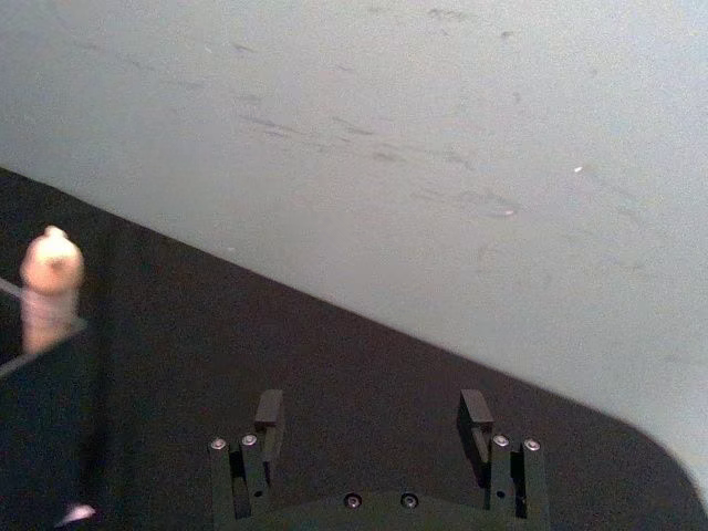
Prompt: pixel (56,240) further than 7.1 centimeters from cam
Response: yep

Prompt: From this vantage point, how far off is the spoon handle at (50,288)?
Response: Roughly 15.5 centimeters from the viewpoint.

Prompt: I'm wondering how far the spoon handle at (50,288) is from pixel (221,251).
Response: Somewhere around 34.8 centimeters.

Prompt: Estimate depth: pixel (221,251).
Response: Looks like 50.0 centimeters.

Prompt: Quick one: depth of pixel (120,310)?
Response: Its depth is about 38.2 centimeters.

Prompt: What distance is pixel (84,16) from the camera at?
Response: Looks like 43.7 centimeters.

